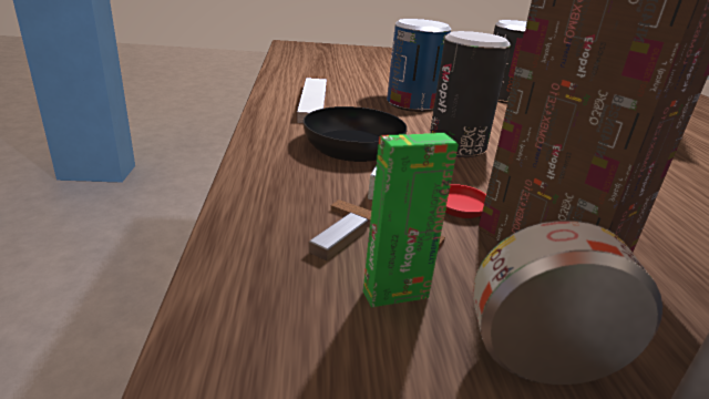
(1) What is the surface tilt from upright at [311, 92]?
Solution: Roughly 90°.
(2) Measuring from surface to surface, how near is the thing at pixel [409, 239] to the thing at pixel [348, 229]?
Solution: Roughly 3.9 cm.
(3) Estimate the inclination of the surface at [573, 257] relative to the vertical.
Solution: Roughly 44°.
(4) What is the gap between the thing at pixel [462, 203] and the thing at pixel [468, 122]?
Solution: Roughly 8.6 cm.
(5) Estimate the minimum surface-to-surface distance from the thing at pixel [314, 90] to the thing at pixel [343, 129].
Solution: Roughly 1.8 cm.
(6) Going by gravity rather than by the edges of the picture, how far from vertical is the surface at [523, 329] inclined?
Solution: Roughly 0°.
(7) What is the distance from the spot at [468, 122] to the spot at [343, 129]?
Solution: Roughly 14.5 cm.
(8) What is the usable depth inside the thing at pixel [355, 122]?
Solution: Roughly 2.5 cm.
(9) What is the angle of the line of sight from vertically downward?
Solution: Roughly 62°.
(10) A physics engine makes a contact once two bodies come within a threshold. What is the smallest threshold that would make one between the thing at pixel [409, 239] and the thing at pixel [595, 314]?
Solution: Roughly 3.5 cm.
